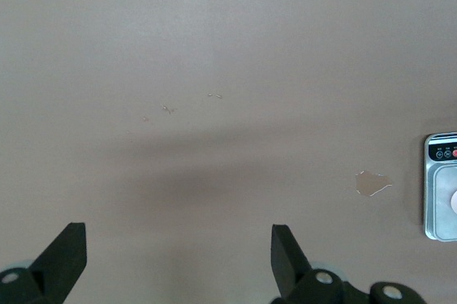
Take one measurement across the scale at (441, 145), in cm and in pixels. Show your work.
Actual span ≈ 19.4 cm
Edge pixels: (440, 134), (440, 240)
Span in pixels = 240 - 134 = 106 px
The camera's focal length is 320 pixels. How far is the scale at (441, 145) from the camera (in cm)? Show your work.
Depth = focal length * actual span / span in pixels = 320 * 19.4 / 106 = 58.6 cm
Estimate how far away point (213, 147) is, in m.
0.57
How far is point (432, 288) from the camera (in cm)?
61.5
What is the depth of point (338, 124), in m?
0.57
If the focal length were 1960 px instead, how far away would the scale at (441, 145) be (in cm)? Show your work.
Depth = focal length * actual span / span in pixels = 1960 * 19.4 / 106 = 358.7 cm
